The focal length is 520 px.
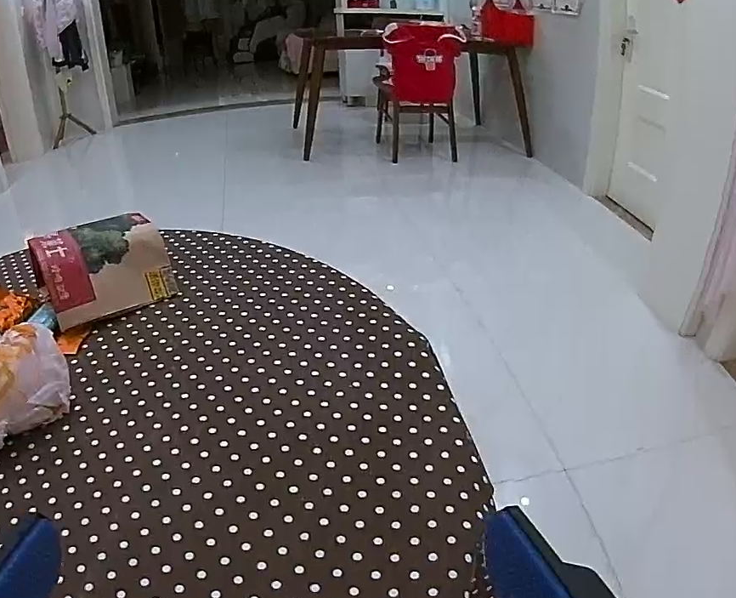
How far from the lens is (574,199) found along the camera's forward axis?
259.9cm

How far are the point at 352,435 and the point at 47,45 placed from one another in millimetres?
4497

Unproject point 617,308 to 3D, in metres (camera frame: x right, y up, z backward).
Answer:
(0.900, -0.008, -1.741)

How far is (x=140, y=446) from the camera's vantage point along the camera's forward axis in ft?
0.846

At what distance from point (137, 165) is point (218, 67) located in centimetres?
263.4

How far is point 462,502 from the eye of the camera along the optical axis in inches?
9.27

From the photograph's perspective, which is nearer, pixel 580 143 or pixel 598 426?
pixel 598 426

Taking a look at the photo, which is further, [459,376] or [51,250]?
[459,376]

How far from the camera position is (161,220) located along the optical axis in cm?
228.8

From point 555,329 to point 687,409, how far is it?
19.64 inches

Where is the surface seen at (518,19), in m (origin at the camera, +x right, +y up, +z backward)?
(0.995, 1.730, -2.848)

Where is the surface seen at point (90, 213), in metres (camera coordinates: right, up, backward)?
(-1.396, 0.480, -2.415)

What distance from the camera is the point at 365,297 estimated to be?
383mm

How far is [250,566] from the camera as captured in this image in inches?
7.99

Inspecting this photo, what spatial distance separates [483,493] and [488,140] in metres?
3.491

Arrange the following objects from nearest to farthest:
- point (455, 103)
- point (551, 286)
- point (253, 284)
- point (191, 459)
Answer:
point (191, 459) → point (253, 284) → point (551, 286) → point (455, 103)

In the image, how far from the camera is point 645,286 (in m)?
1.790

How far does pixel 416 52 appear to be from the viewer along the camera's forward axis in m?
2.605

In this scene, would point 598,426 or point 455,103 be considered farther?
point 455,103

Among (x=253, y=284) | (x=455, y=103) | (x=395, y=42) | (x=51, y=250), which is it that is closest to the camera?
(x=51, y=250)

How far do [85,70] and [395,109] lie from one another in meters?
2.744

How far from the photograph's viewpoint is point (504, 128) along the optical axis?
3.468 m

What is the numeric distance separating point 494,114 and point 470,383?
2759mm
